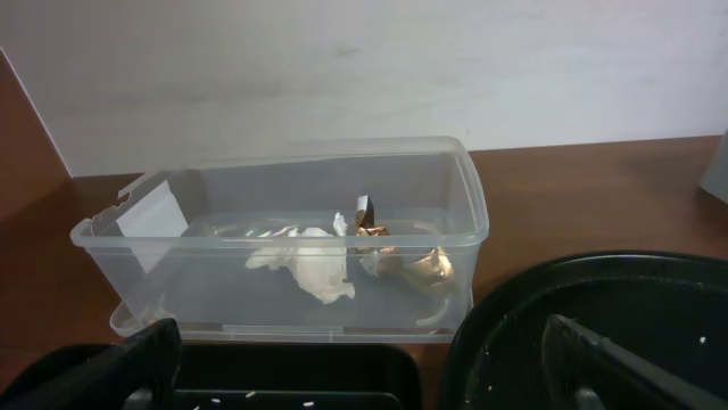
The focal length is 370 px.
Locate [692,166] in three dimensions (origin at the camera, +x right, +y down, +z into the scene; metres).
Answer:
(0.461, -0.055, 0.514)

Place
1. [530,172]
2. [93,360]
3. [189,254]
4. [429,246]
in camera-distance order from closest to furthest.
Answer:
[93,360], [429,246], [189,254], [530,172]

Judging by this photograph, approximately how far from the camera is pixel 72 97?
57.9 cm

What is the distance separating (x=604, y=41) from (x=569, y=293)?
16.29 inches

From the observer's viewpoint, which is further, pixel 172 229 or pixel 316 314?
pixel 172 229

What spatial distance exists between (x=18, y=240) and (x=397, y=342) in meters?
0.526

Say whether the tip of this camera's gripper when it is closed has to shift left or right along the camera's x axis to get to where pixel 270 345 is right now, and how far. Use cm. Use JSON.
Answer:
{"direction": "left", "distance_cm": 6.6}

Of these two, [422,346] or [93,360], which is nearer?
[93,360]

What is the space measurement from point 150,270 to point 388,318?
0.636 ft

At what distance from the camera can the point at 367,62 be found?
0.550 meters

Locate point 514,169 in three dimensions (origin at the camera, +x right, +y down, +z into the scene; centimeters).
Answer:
(22.5, -5.5, 55.2)

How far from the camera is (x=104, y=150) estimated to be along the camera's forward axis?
0.623m

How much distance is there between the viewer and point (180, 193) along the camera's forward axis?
1.379ft

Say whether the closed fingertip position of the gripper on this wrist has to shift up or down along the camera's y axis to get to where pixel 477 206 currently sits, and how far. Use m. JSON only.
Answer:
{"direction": "up", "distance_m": 0.033}

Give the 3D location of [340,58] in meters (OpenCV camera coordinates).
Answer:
(-0.036, -0.219, 0.549)

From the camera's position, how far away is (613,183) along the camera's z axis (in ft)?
1.608

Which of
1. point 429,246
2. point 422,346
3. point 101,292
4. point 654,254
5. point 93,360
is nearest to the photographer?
point 93,360

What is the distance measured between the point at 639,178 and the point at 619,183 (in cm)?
3.8

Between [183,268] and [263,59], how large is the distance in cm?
37.6

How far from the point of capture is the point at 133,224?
345 mm

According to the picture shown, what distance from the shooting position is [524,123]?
0.593 metres

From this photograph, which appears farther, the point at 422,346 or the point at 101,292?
the point at 101,292

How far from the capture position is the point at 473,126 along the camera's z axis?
597 millimetres

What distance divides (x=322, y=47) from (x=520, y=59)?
0.964 feet

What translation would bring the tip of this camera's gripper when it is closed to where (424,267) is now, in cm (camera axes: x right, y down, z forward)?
(4.3, 0.8, 16.0)

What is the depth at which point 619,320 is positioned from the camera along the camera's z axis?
29.5 cm

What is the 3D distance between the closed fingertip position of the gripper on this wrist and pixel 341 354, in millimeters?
176
